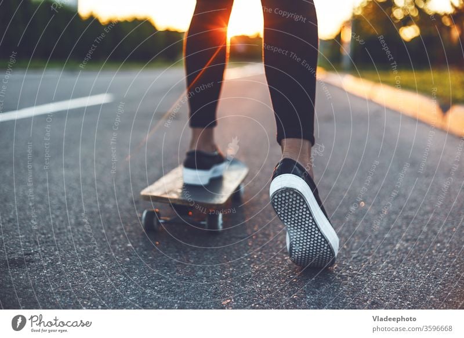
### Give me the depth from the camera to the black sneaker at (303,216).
approximately 129 cm

